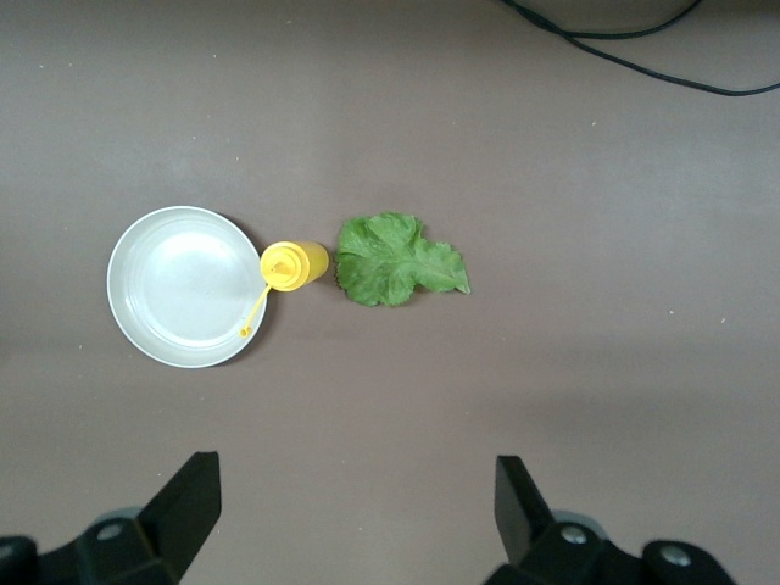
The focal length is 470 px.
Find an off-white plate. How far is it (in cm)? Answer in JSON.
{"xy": [185, 279], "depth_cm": 58.7}
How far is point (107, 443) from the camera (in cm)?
62.7
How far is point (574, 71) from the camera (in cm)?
54.7
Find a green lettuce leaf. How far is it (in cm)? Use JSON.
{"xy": [385, 256], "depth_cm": 56.2}
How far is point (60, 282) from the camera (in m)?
0.60
